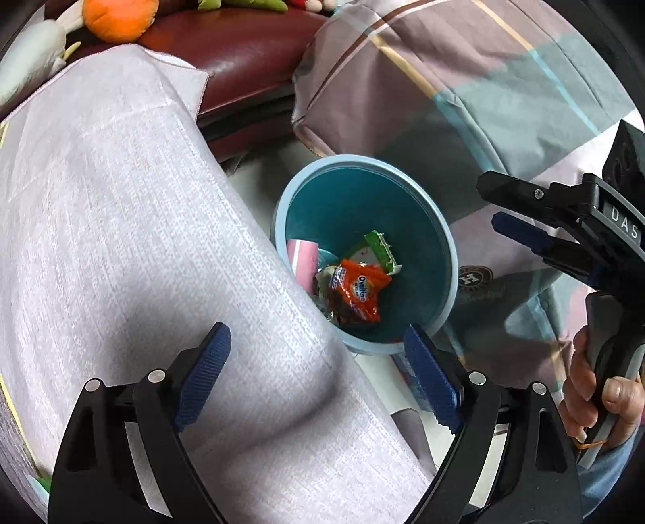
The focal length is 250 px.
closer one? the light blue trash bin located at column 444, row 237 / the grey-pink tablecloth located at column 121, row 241 the grey-pink tablecloth
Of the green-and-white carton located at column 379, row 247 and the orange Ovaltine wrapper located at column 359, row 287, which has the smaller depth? the orange Ovaltine wrapper
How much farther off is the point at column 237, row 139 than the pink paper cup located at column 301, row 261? about 170 mm
